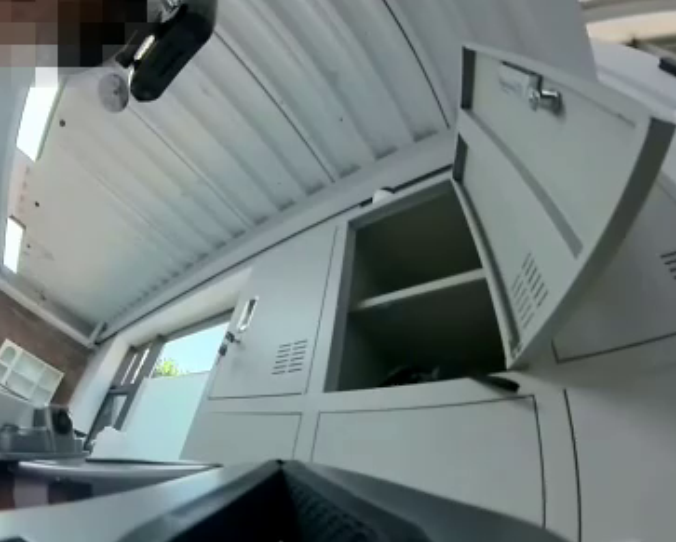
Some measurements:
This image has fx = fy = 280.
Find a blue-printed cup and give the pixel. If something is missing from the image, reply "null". null
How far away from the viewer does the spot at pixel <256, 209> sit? 6.4 feet
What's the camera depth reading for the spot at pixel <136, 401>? 7.3 feet
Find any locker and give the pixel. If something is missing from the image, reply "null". <414, 291>
